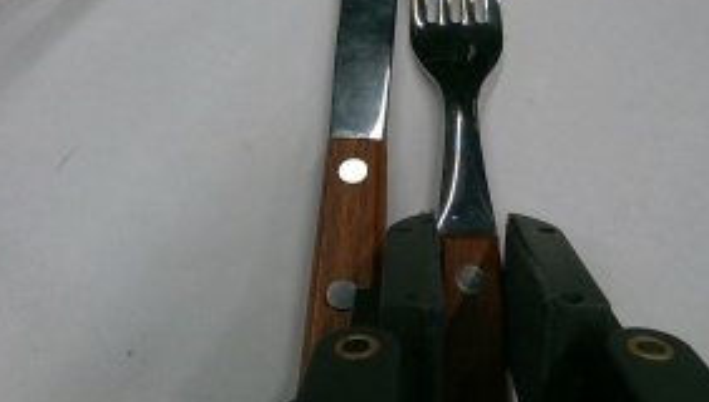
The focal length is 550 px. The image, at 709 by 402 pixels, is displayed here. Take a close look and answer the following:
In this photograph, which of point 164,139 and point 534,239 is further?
point 164,139

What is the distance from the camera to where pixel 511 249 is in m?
0.088

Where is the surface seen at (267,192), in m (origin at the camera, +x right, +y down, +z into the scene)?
(-0.019, -0.002, 0.126)

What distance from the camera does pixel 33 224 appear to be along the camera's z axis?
0.421 ft

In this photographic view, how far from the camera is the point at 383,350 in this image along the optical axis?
66 mm

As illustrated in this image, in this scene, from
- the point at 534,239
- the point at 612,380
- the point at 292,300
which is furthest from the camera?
the point at 292,300

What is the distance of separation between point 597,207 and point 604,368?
61mm

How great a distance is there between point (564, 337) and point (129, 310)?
8.7cm

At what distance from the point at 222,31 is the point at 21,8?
5.6cm

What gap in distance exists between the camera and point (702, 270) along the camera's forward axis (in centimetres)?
10.7

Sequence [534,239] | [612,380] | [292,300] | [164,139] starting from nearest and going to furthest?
[612,380] < [534,239] < [292,300] < [164,139]

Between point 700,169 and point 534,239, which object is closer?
point 534,239

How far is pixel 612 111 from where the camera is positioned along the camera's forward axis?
0.420 ft

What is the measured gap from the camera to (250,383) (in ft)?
0.350

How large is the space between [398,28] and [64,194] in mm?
87

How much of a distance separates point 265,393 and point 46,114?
89 mm

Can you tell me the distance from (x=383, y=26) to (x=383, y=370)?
0.316 feet

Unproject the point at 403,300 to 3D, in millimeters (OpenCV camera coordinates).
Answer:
(7, 13, 72)

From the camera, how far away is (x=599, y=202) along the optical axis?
0.117m

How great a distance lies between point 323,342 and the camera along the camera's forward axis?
0.222 feet

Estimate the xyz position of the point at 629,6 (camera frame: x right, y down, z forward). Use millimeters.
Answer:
(76, -54, 144)

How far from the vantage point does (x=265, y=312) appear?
113 mm
